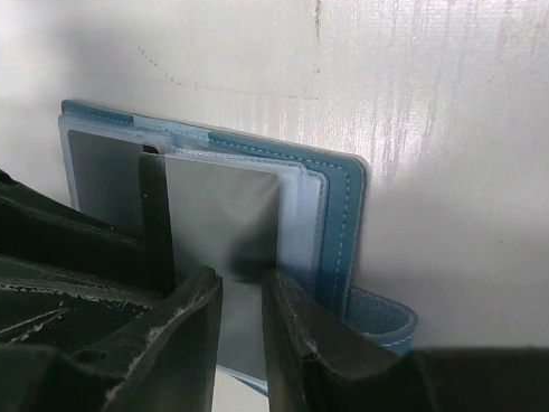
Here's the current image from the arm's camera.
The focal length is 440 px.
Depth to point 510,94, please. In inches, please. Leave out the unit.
3.9
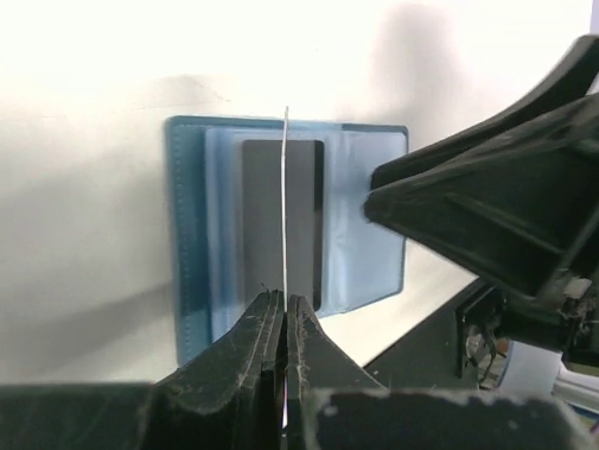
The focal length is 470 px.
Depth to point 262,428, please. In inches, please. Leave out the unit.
2.9
